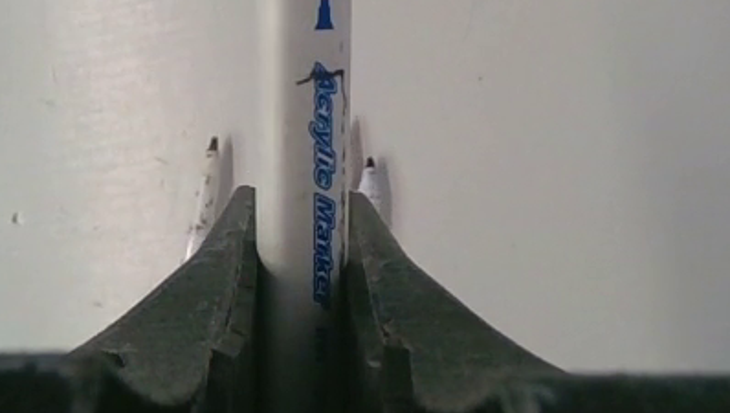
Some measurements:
The picture puts pixel column 66, row 261 at a depth of 29.1 centimetres.
Pixel column 459, row 234 is at a depth of 26.6 centimetres.
Looking at pixel column 670, row 81 and pixel column 307, row 10, the one further back is pixel column 670, row 81.
Measured point to point, pixel column 459, row 234 and pixel column 274, row 296 are 16.8 centimetres apart.
Measured from the camera, the closer of pixel column 274, row 296 and pixel column 716, row 87 is pixel column 274, row 296.
The Euclidean distance from pixel column 307, row 10 to pixel column 670, row 81 measures 19.0 centimetres.
